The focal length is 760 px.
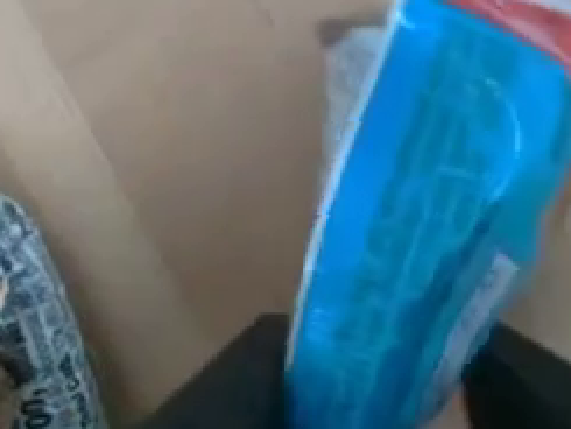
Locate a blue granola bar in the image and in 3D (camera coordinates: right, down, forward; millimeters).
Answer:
(432, 231), at (14, 2, 69)

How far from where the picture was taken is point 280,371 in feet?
0.288

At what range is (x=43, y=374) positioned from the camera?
9.7cm

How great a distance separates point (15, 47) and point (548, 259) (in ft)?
0.255

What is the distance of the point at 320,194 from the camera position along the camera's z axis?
10.0cm

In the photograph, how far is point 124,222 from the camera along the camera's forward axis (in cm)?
10.6

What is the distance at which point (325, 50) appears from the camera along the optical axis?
0.099 metres

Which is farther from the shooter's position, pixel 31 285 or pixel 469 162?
pixel 31 285

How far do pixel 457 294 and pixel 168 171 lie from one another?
0.156 feet

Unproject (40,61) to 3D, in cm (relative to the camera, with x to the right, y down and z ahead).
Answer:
(-3.4, -2.1, 10.5)

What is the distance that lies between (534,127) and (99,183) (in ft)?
0.203

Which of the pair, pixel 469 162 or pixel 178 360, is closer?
pixel 469 162

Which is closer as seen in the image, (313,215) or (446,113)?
(446,113)

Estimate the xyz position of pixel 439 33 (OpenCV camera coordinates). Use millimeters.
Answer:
(14, -16, 68)

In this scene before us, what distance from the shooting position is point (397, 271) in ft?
0.232

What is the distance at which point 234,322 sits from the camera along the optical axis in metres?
0.105

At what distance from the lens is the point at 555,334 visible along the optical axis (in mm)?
96
